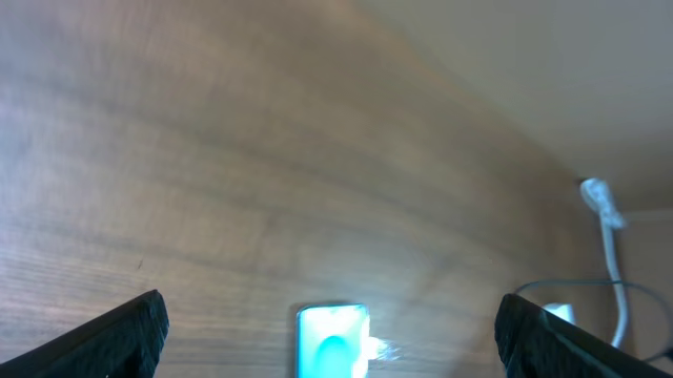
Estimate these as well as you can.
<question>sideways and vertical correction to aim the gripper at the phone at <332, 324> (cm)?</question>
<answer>0 cm to the left / 17 cm down</answer>
